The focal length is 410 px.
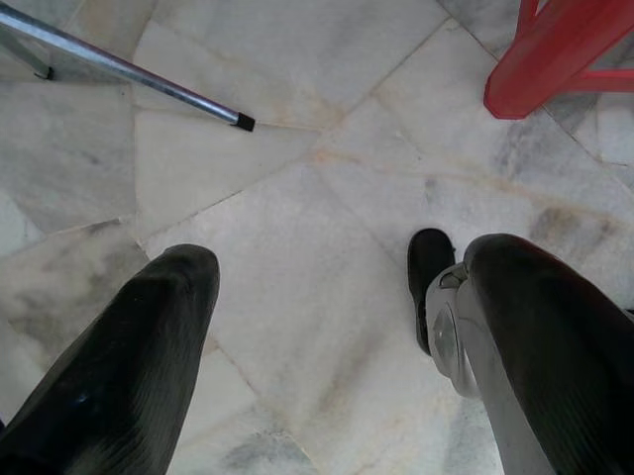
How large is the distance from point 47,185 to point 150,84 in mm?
356

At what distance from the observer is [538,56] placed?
1.505 ft

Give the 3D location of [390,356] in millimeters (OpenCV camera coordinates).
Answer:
(108, 189, 629)

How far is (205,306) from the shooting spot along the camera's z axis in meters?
0.089

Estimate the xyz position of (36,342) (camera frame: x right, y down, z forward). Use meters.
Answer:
(-0.522, 0.195, 0.729)

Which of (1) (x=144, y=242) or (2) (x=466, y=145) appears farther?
(1) (x=144, y=242)

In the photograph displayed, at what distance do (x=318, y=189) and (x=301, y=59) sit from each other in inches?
8.36

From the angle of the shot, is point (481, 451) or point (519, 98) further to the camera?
point (481, 451)

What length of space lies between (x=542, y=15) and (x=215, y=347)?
25.26 inches

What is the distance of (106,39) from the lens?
702mm

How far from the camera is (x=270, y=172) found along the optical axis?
0.656m

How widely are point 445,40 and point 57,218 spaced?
2.377 feet

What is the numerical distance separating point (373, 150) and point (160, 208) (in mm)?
369

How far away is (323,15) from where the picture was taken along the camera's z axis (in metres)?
0.645

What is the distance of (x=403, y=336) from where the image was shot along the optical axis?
2.054 feet

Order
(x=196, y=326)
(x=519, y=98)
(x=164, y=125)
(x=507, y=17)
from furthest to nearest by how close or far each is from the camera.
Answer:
(x=164, y=125) → (x=507, y=17) → (x=519, y=98) → (x=196, y=326)

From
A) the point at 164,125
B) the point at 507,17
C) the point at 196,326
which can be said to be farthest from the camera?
the point at 164,125

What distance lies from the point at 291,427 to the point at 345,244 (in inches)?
12.18

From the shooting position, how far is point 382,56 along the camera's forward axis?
633 mm

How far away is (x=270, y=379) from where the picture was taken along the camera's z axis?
65.6cm

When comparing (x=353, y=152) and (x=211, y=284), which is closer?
(x=211, y=284)

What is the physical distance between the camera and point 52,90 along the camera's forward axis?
28.30 inches

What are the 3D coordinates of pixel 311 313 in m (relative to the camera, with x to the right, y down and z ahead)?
(-0.017, 0.124, 0.647)
